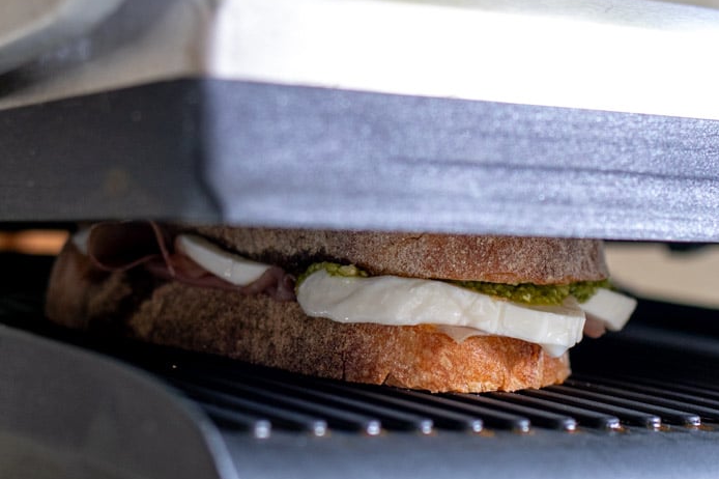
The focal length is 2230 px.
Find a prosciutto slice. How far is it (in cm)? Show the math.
Location: (170, 260)
Endpoints: (88, 235), (294, 296)
Apparent span = sqrt((294 - 88)^2 + (296 - 235)^2) = 215 px
Physical span: about 5.7 cm
Distance = focal length * physical span / apparent span = 2230 * 5.7 / 215 = 59.1 cm
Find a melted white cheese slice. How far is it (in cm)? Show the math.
Location: (436, 309)
Endpoints: (297, 289), (583, 329)
Apparent span = sqrt((583 - 297)^2 + (329 - 289)^2) = 289 px
Physical span: about 6.7 cm
Distance = focal length * physical span / apparent span = 2230 * 6.7 / 289 = 51.7 cm
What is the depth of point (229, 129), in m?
0.408
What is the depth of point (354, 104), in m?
0.423
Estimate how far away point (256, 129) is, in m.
0.410
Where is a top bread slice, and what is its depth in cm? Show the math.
Location: (418, 252)
Endpoints: (191, 229), (604, 266)
Apparent span = sqrt((604 - 191)^2 + (266 - 229)^2) = 415 px
Physical span: about 9.7 cm
Distance = focal length * physical span / apparent span = 2230 * 9.7 / 415 = 52.1 cm
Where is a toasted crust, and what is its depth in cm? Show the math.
Location: (292, 336)
Endpoints: (50, 291), (561, 381)
Apparent span = sqrt((561 - 50)^2 + (381 - 291)^2) = 519 px
Physical span: about 12.4 cm
Distance = focal length * physical span / apparent span = 2230 * 12.4 / 519 = 53.3 cm
